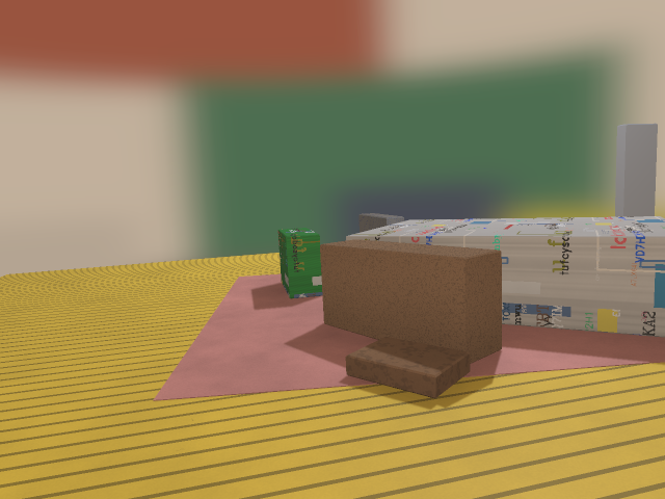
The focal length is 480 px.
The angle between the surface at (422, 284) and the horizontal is 90 degrees.
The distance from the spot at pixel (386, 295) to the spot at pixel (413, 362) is 6.7 cm.
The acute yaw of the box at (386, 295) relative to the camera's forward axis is 39 degrees.
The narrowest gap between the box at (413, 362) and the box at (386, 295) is 0.7 cm.
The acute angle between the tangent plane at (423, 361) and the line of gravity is 90 degrees.
